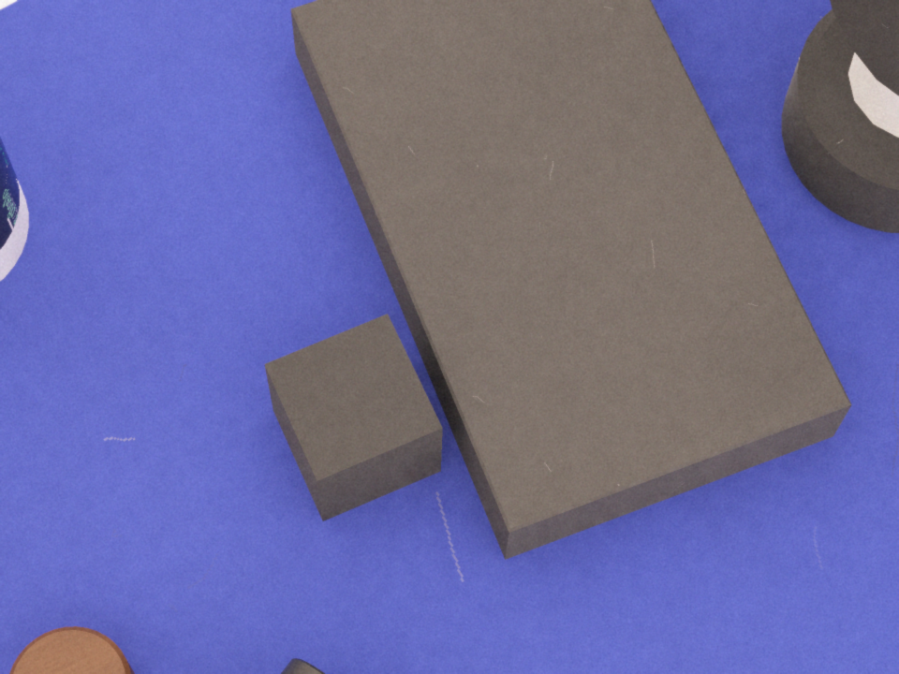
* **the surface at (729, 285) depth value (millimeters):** 559
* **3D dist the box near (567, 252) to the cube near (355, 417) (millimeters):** 79
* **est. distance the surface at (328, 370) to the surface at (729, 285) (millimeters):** 116
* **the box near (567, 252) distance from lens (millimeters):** 562
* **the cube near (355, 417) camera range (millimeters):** 533
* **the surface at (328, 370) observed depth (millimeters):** 538
